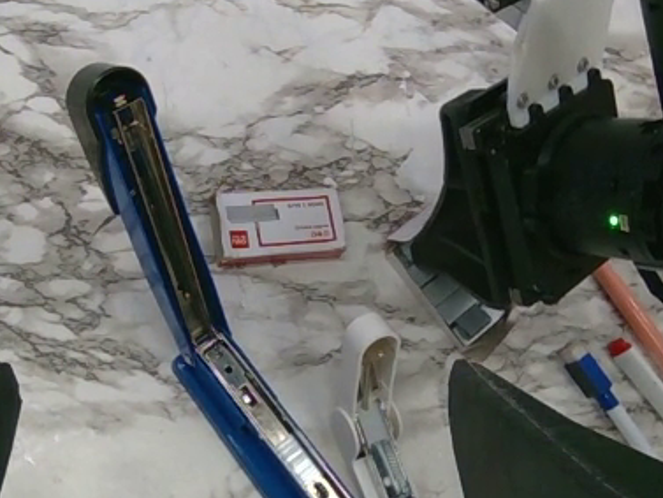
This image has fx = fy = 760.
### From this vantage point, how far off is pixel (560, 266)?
Approx. 34.4 cm.

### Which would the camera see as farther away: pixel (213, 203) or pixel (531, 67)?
Pixel (213, 203).

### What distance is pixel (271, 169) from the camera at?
Approx. 43.2 cm.

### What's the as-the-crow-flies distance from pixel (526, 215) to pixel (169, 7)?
Approx. 25.2 cm.

